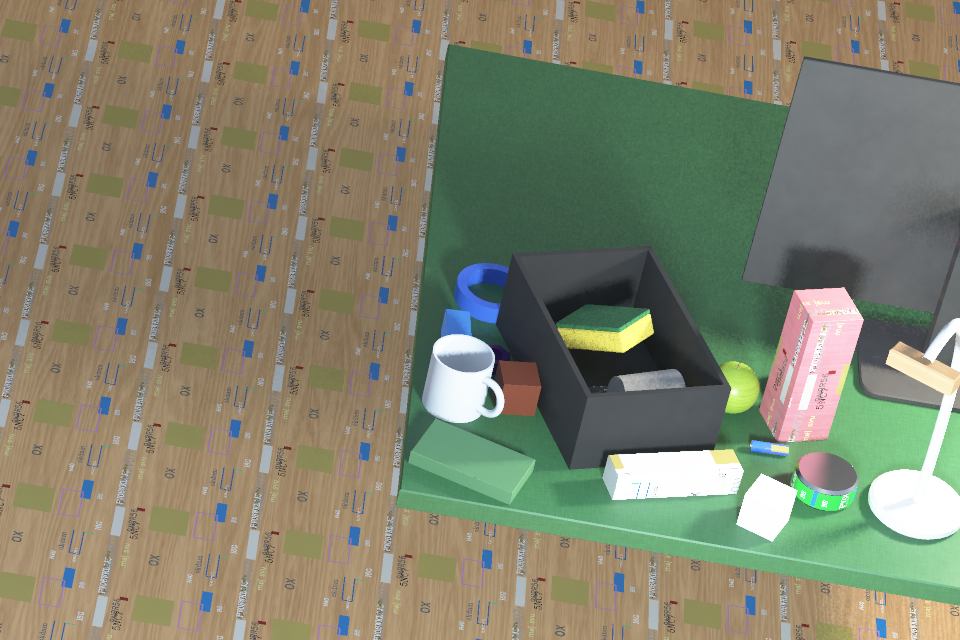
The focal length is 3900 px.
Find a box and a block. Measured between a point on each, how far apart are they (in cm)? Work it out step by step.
Box: at (672, 474), depth ≈ 497.2 cm
Block: at (766, 507), depth ≈ 494.3 cm
Difference across the image ≈ 12.4 cm
Depth difference = 497.2 - 494.3 = 2.9 cm
Distance = sqrt(difference across the image^2 + depth difference^2) = sqrt(12.4^2 + 2.9^2) = 12.7 cm
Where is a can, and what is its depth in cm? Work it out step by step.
Pixel: (824, 481)
Opposite edges: (793, 471), (855, 491)
Size in pixels = sqrt((855 - 793)^2 + (491 - 471)^2) = 65 px
Physical size ≈ 8.3 cm
Depth = focal length * physical size / size in pixels = 3900 * 8.3 / 65 = 498.0 cm
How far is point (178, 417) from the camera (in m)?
6.143
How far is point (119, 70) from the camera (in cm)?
687.0
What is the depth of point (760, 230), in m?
5.180
